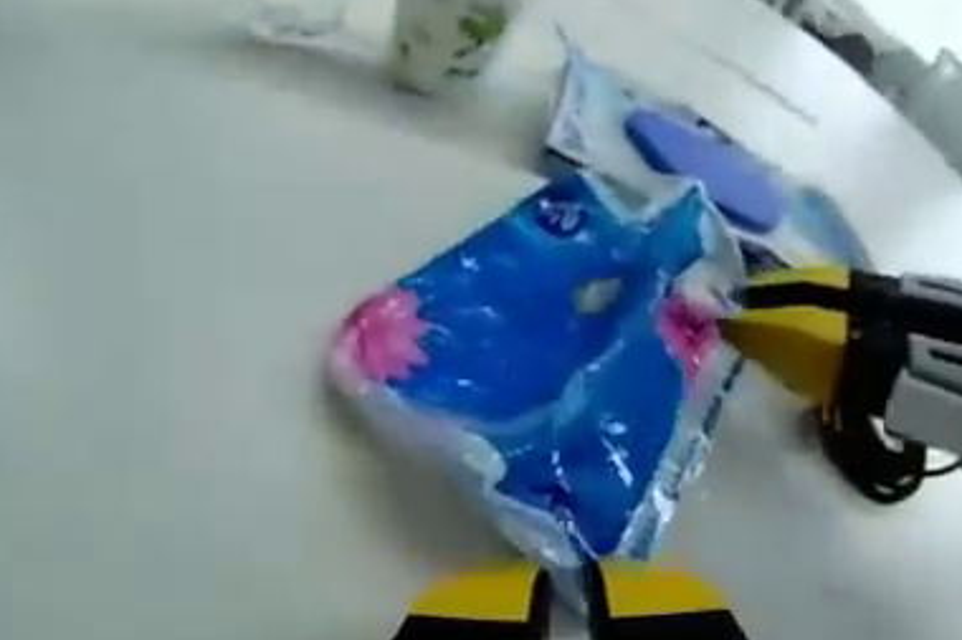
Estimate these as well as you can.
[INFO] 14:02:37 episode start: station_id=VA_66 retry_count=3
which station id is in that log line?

VA_66

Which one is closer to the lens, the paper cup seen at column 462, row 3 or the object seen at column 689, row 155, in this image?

the paper cup

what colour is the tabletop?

White

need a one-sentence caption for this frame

Two yellow-and-black grippers hold a shiny, crumpled plastic package over a white table.

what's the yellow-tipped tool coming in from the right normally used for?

Gripping and moving objects

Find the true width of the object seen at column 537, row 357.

Close to 0.111 m.

